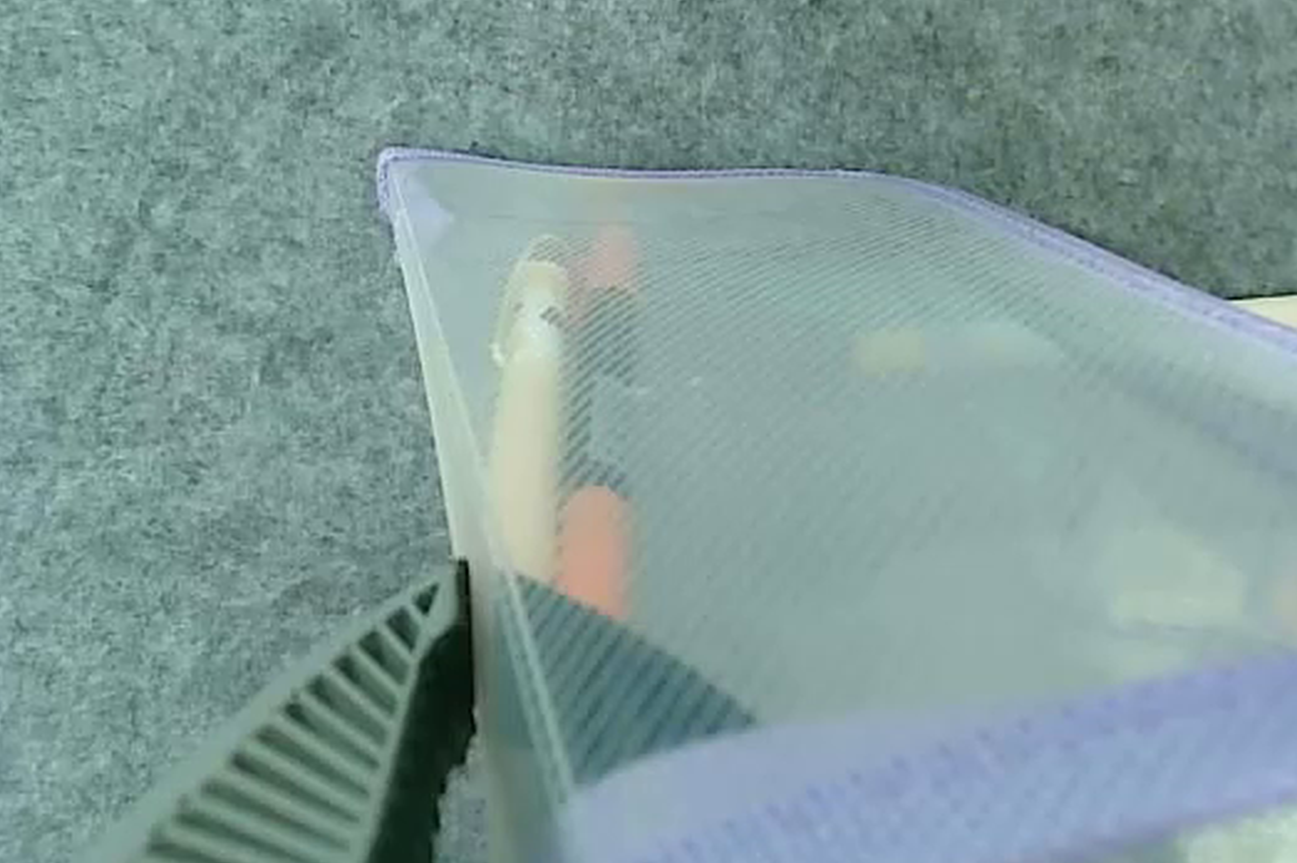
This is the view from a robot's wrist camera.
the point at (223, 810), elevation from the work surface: 16.8 centimeters
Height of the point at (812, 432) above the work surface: 5.8 centimeters
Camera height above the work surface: 26.0 centimeters
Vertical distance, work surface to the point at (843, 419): 5.6 centimeters
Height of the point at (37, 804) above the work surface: 0.0 centimeters
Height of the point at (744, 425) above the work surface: 5.7 centimeters
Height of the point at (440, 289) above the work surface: 1.9 centimeters
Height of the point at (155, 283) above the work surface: 0.0 centimeters
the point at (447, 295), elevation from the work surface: 2.2 centimeters
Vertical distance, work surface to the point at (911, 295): 2.8 centimeters
